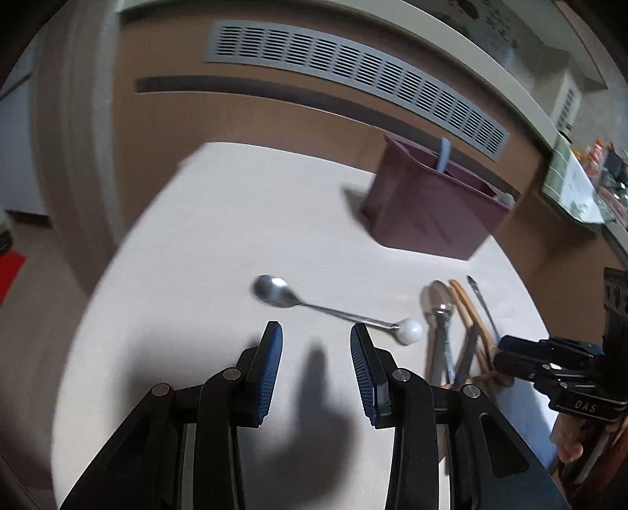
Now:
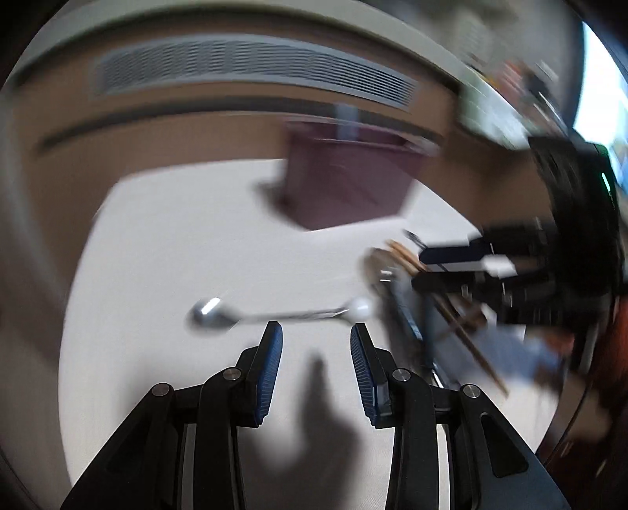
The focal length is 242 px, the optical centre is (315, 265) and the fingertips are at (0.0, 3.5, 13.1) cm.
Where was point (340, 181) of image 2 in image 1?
[421, 209]
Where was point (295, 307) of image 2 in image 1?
[353, 310]
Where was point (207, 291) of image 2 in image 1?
[273, 269]
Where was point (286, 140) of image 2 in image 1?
[379, 155]
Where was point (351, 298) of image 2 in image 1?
[406, 318]
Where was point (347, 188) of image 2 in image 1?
[425, 219]
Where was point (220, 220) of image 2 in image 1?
[302, 210]
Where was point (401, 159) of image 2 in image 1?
[481, 207]
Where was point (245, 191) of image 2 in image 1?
[332, 191]
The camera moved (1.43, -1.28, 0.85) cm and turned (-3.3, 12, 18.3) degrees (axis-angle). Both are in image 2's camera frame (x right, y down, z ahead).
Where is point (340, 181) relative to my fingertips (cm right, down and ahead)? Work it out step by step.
Match in image 1: (421, 209)
Lens distortion: small
Corrected for the turn = (421, 209) rotated by (3.3, -12, -18.3) degrees = (343, 176)
Shift in y = 176 - 181 = -5 px, too small to triangulate
Estimated depth: about 23.6 cm
Right of the camera: about 2.6 cm
Down from the camera: about -8.6 cm
Offset = (right, down, depth) - fingertips = (2.6, -8.6, 23.6) - (0.0, 3.5, 13.1) = (2.6, -12.1, 10.5) cm
If I closed now, would that point be between the fingertips? no
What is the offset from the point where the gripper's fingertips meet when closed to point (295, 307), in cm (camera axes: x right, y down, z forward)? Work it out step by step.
Match in image 1: (353, 310)
Lens distortion: small
Corrected for the turn = (353, 310) rotated by (3.3, -12, -18.3) degrees = (312, 289)
Shift in y = 289 - 307 = -18 px
Pixels from centre = 289 - 265 = 24 px
Depth = (focal length * move down - pixels from centre * move ahead) / shift = (242 * (-1.28) - 24 * 0.85) / (-18) = (-309.76 - 20.4) / (-18) = -330.16 / (-18) = 18.3 cm
Right of the camera = (x - centre x) * depth / focal length = (295 - 315) * 18.3 / 242 = -1.5 cm
Down from the camera = (y - centre y) * depth / focal length = (307 - 265) * 18.3 / 242 = 3.2 cm
Offset = (right, down, depth) - fingertips = (-1.5, 3.2, 18.3) - (0.0, 3.5, 13.1) = (-1.5, -0.3, 5.2) cm
If I closed now, would that point be between the fingertips? no
